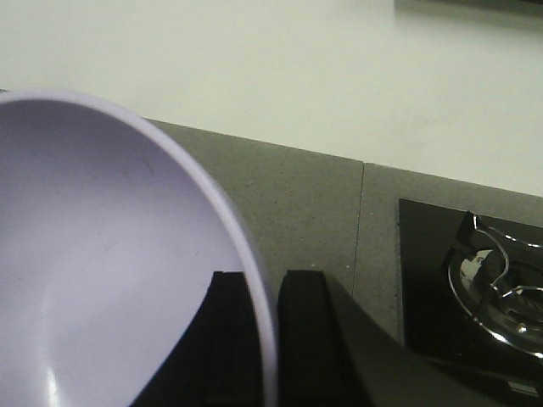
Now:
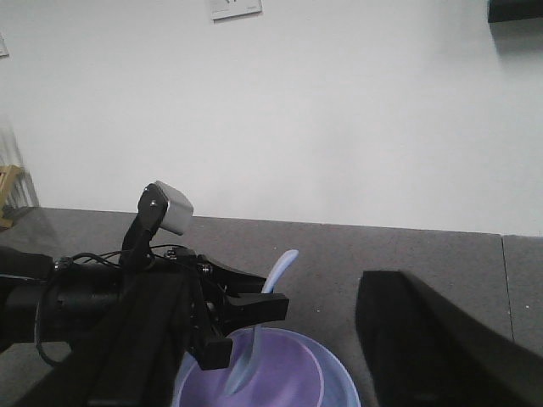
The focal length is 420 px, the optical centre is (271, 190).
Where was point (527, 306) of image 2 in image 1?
[371, 213]
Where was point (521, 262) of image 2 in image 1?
[373, 183]
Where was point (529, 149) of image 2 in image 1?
[398, 96]
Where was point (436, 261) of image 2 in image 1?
[313, 175]
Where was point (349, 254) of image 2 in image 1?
[245, 162]
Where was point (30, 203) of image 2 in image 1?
out of view
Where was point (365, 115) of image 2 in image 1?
[278, 41]
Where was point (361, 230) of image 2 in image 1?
[257, 144]
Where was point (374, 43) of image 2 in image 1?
out of view
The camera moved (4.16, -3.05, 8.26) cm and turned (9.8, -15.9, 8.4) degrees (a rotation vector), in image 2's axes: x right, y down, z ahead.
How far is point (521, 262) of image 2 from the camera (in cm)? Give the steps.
Match in image 1: (373, 183)
Lens distortion: small
With the camera's turn undone = (373, 183) rotated by (-9.8, 15.9, -8.4) degrees = (514, 233)
Disparity in y = 233 - 262 = -29 px
Pixels from centre = 233 - 190 = 43 px
Depth = (focal length * move down - pixels from centre * move ahead) / disparity = (420 * (-3.05) - 43 * 8.26) / (-29) = (-1281 - 355.18) / (-29) = -1636.18 / (-29) = 56.4 cm
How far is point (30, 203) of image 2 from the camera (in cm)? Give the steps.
Match in image 1: out of view, so can't triangulate
Depth ~ 107.4 cm
